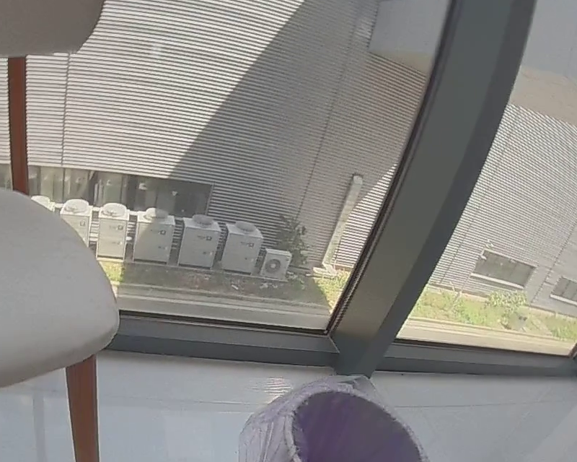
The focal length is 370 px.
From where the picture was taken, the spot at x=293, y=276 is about 0.763m away.
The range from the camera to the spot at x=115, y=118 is 0.538m.
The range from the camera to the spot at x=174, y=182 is 0.612m.
